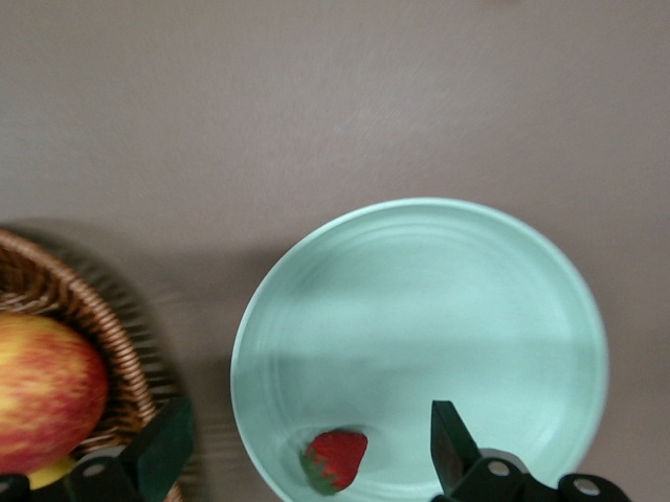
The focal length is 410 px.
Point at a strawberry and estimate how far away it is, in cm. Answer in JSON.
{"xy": [331, 459], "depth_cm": 22.3}
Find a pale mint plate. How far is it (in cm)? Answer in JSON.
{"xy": [412, 302], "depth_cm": 22.9}
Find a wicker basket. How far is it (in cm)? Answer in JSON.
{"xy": [38, 284], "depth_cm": 21.1}
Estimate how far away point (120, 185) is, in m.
0.224
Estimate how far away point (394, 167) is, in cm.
22.2
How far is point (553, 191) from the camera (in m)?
0.224
